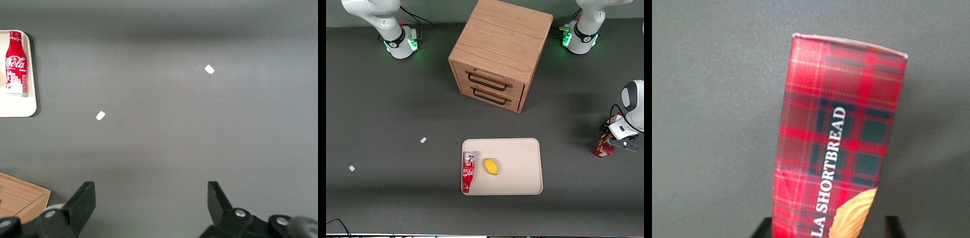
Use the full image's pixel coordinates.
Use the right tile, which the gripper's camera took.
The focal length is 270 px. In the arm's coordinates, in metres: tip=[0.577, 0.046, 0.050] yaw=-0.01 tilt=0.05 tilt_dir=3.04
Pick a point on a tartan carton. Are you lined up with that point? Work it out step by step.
Tartan carton: at (834, 148)
Where the gripper would land: (828, 224)
Offset right in the picture ≈ 0.009 m
Offset up in the picture ≈ 0.058 m
Picture right, in the arm's axes = (cos(yaw), sin(yaw)) = (cos(-0.01), sin(-0.01)) = (1.000, -0.010)
Picture up, in the arm's axes = (-sin(yaw), cos(yaw)) = (0.010, 1.000)
Move = offset right × picture right + offset up × picture up = 0.009 × (1.000, -0.010) + 0.058 × (0.010, 1.000) = (0.010, 0.058) m
Target = tip + move = (0.577, 0.046) + (0.010, 0.058) = (0.587, 0.104) m
Length of the move = √(0.010² + 0.058²) = 0.059 m
Lined up (within 0.02 m)? 0.059 ≥ 0.02, so no
